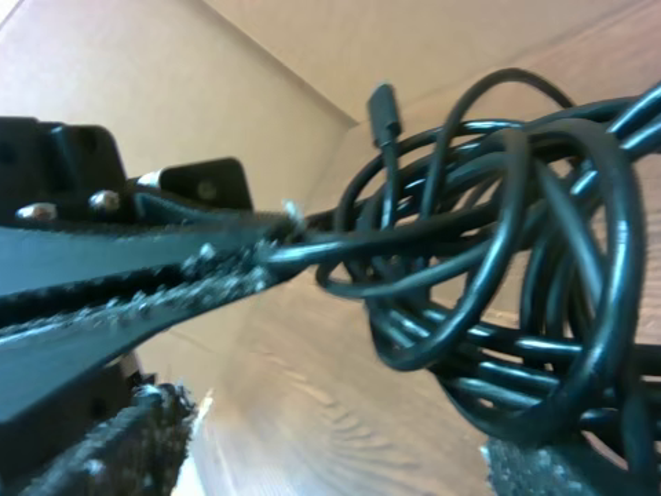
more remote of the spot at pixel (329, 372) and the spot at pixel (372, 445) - The spot at pixel (329, 372).
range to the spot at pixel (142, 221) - 13.6 cm.
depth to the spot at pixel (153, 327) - 9.8 cm.
